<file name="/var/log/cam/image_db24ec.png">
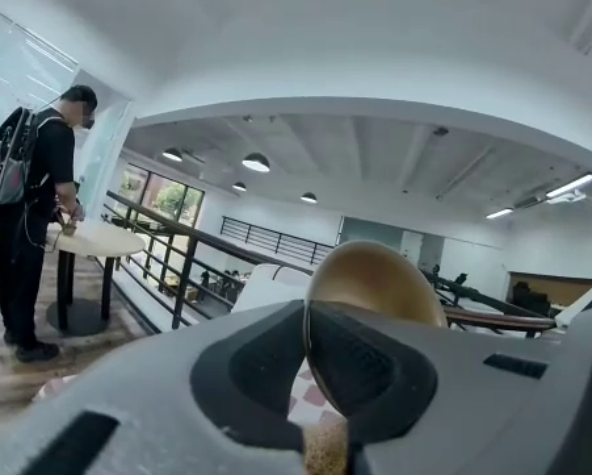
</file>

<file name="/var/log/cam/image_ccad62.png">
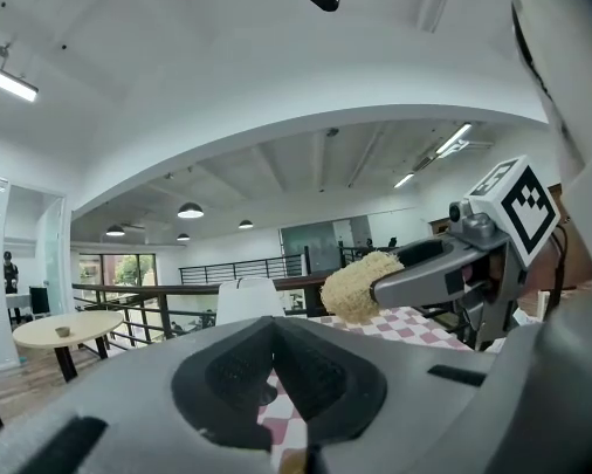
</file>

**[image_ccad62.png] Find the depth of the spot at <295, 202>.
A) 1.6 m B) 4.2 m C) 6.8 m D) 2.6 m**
C

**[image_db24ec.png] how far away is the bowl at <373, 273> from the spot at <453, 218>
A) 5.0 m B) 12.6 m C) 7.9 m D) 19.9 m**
C

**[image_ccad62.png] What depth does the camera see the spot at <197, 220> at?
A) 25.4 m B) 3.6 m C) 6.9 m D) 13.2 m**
C

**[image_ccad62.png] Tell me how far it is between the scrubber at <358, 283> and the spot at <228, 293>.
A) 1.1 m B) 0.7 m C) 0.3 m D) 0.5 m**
C

